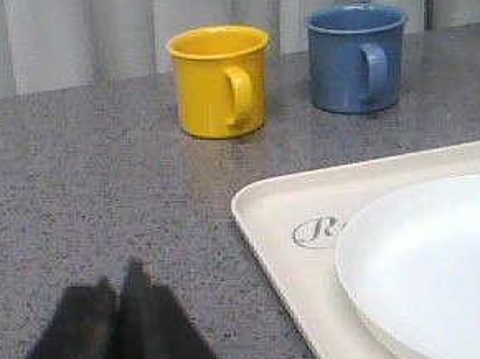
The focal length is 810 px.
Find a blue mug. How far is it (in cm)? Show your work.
Location: (357, 38)
Endpoints: (309, 58), (400, 58)
Size in the image = 400 − 309 = 91 px
Physical size ≈ 6.8 cm
Distance = focal length × physical size ÷ size in the image = 810 × 6.8 ÷ 91 = 60.5 cm
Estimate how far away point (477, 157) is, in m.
0.53
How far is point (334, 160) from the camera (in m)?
0.57
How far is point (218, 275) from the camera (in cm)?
44.7
